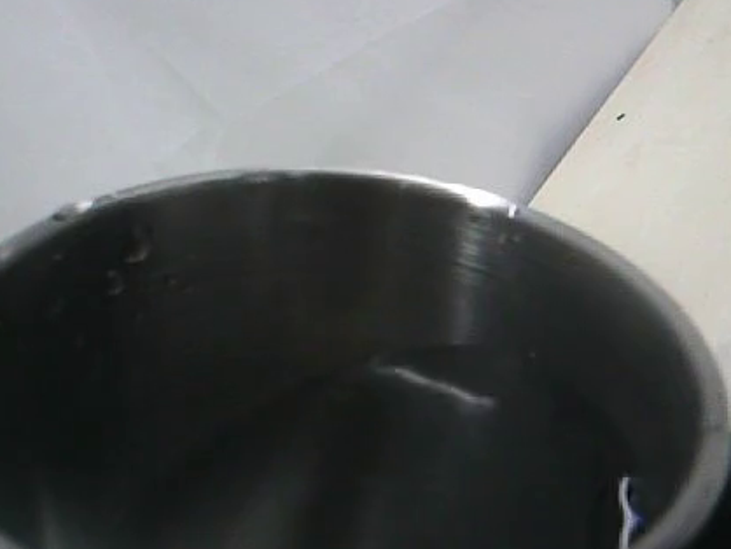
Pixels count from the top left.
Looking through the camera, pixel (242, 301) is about 14 centimeters away.
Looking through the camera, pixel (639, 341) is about 11 centimeters away.
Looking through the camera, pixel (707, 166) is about 50 centimeters away.
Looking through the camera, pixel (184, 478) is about 14 centimeters away.
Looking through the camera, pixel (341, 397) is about 14 centimeters away.
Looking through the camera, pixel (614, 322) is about 11 centimeters away.
